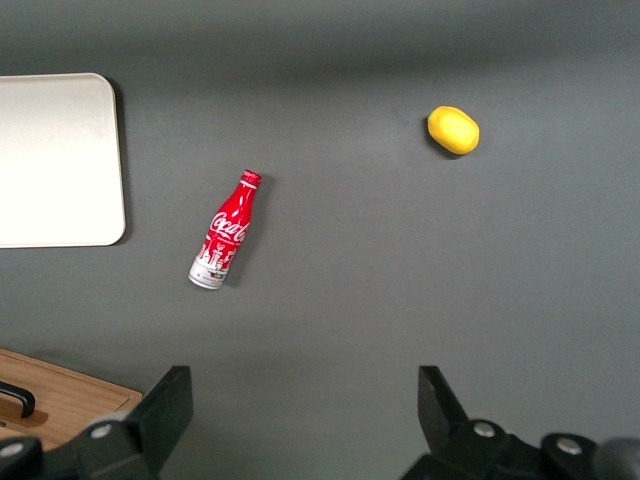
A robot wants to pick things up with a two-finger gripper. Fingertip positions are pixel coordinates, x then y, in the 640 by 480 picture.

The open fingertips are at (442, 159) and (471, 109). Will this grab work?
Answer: Yes

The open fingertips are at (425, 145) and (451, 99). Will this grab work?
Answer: Yes

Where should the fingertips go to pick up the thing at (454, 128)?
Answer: [[436, 151], [466, 111]]

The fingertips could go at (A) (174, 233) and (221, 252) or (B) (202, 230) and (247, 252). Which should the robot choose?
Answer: B

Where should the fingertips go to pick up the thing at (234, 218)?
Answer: [[209, 218], [251, 239]]

